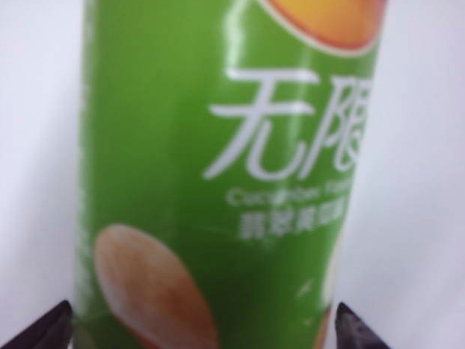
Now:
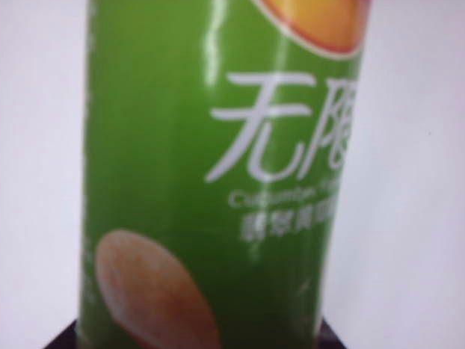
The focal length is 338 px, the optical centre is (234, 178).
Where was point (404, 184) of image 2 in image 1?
out of view
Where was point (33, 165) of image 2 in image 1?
out of view
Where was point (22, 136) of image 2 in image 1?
out of view
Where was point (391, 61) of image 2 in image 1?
out of view
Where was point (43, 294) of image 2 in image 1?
out of view
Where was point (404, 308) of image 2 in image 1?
out of view
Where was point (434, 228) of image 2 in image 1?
out of view
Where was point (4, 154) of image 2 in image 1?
out of view
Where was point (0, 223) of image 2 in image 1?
out of view
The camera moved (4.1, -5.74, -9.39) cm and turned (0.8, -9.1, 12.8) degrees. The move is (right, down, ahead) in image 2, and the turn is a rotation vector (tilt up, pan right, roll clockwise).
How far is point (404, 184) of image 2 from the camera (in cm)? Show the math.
In image 1: out of view, so can't triangulate
Depth ≈ 18.7 cm
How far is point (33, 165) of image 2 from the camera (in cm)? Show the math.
In image 1: out of view, so can't triangulate
Depth ≈ 22.0 cm
